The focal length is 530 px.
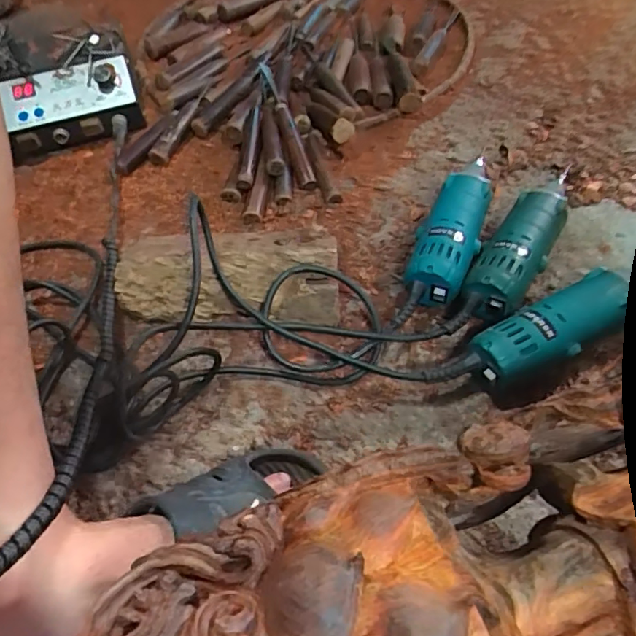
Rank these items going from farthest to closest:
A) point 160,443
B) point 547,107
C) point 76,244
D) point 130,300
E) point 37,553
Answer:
point 547,107
point 76,244
point 130,300
point 160,443
point 37,553

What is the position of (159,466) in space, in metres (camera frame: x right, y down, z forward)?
(-0.129, 0.121, 0.434)

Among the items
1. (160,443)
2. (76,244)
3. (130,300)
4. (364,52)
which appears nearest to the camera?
(160,443)

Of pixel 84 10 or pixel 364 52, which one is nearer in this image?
pixel 364 52

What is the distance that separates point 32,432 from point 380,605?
0.211m

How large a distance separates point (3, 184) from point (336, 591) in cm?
24.3

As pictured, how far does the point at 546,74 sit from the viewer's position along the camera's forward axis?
0.747 meters

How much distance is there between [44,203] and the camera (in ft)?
2.123

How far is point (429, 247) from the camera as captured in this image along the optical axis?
0.483 meters

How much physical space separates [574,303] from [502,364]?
8.5cm

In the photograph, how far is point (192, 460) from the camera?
1.424 ft

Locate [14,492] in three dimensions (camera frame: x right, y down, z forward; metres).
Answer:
(-0.159, 0.092, 0.280)

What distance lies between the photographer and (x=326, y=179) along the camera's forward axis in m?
0.597

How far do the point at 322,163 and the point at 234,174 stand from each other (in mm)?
101

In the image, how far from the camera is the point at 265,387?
18.50 inches

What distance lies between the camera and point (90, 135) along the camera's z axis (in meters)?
0.695

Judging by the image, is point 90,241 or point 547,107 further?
point 547,107

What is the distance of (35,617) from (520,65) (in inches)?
32.76

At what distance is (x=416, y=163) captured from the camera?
63.4cm

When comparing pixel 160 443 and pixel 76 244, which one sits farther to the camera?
pixel 76 244

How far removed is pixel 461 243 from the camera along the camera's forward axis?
0.487 metres

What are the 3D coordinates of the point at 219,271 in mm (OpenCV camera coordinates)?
(-91, -43, 490)

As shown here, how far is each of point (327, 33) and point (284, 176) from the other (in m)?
0.342
